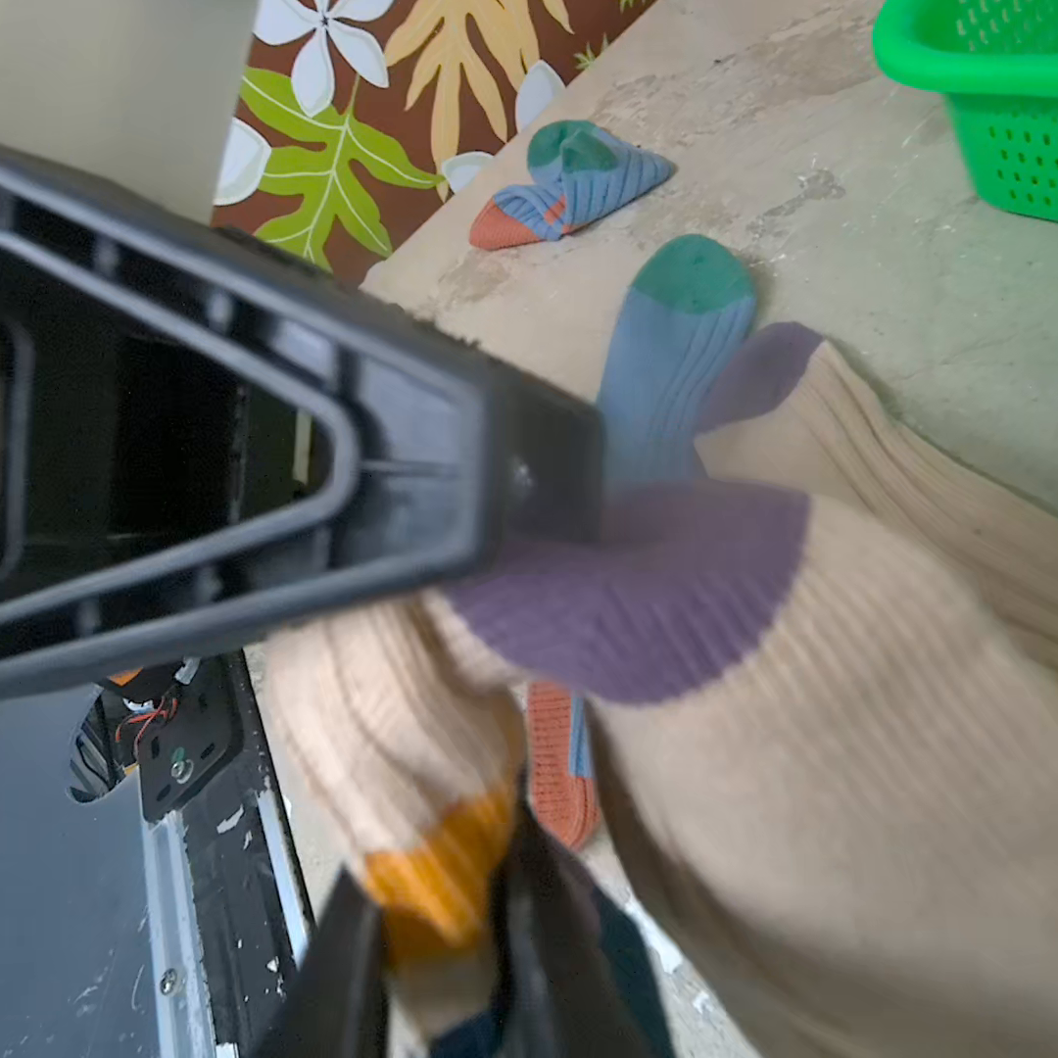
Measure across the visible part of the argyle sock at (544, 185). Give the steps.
True span: about 13.2 cm
Opposite edges: (472, 223), (626, 144)
Span in the image = sqrt((626 - 472)^2 + (223 - 144)^2) = 173 px
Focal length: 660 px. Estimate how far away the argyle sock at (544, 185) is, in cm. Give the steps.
Distance = focal length * true span / span in the image = 660 * 13.2 / 173 = 50.4 cm
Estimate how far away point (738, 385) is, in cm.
34.2
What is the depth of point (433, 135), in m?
0.69
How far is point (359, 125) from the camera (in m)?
0.65
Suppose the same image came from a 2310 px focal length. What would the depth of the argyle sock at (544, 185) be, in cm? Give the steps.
Distance = focal length * true span / span in the image = 2310 * 13.2 / 173 = 176.3 cm
